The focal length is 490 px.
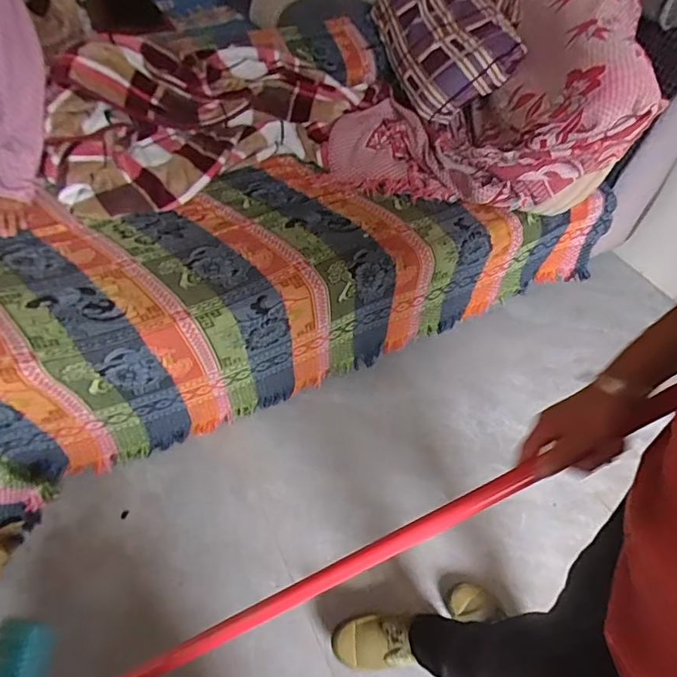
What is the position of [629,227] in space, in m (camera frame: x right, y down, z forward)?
(0.966, -0.367, 1.627)

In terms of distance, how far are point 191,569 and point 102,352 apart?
0.51 m

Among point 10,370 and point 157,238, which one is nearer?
point 10,370

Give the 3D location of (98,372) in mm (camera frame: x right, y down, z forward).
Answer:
(-452, 64, 926)

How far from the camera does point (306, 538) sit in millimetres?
1112

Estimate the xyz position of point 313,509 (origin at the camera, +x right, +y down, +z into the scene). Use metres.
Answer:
(-0.058, 0.403, 1.155)

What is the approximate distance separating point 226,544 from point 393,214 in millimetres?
875

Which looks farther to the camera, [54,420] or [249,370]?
[249,370]

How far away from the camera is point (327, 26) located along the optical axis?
5.264ft

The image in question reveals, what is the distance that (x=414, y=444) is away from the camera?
50.13 inches

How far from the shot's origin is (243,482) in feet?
3.87

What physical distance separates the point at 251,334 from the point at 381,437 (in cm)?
46.0

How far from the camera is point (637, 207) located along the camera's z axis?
1.57m

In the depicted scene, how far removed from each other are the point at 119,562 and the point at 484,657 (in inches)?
30.39

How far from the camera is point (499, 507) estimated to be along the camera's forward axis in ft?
3.78

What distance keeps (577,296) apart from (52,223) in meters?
1.58

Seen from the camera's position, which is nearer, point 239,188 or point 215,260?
point 215,260

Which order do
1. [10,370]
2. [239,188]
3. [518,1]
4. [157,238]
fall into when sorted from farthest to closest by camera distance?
[518,1] → [239,188] → [157,238] → [10,370]

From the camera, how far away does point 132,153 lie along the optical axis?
3.897 feet

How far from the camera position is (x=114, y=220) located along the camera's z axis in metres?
1.11

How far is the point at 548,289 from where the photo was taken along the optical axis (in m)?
1.66

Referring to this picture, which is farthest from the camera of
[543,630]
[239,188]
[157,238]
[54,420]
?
[239,188]

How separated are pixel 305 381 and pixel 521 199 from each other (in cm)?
69.7
